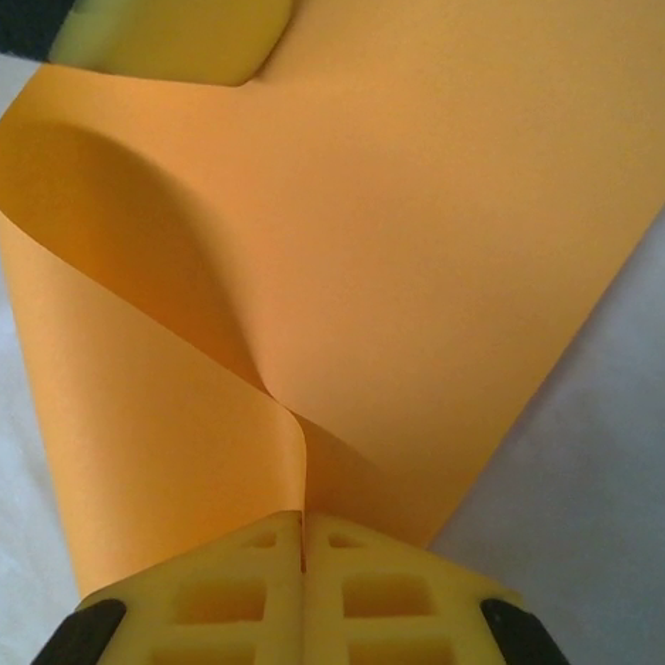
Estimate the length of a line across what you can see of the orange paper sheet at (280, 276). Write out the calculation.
True size ≈ 10.6 cm
Edge pixels: (15, 315), (647, 224)
Apparent size = √((647 - 15)² + (315 - 224)²) = 639 px
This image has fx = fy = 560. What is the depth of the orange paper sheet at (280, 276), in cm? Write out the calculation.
Depth = focal length · true size / apparent size = 560 · 10.6 / 639 = 9.3 cm
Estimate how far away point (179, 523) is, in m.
0.10
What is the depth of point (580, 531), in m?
0.08
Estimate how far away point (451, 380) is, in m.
0.08
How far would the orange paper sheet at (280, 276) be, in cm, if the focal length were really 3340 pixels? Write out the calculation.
Depth = focal length · true size / apparent size = 3340 · 10.6 / 639 = 55.4 cm
